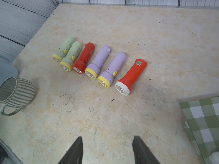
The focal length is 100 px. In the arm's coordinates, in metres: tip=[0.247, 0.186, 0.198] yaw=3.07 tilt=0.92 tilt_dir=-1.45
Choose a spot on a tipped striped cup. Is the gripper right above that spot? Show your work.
Tipped striped cup: at (16, 93)
Going straight down, the gripper lands at: (125, 134)
Offset right in the picture ≈ -0.347 m
Offset up in the picture ≈ 0.109 m
Picture right, in the arm's axes = (cos(yaw), sin(yaw)) = (cos(3.07), sin(3.07)) = (-0.997, 0.072)
Picture up, in the arm's axes = (-sin(yaw), cos(yaw)) = (-0.072, -0.997)
Move = offset right * picture right + offset up * picture up = -0.347 * (-0.997, 0.072) + 0.109 * (-0.072, -0.997) = (0.338, -0.134) m
Target = tip + move = (0.247, 0.186) + (0.338, -0.134) = (0.585, 0.052) m
Distance to move = sqrt(0.338^2 + (-0.134)^2) = 0.364 m
Lined up (within 0.02 m)? 0.364 >= 0.02, so no
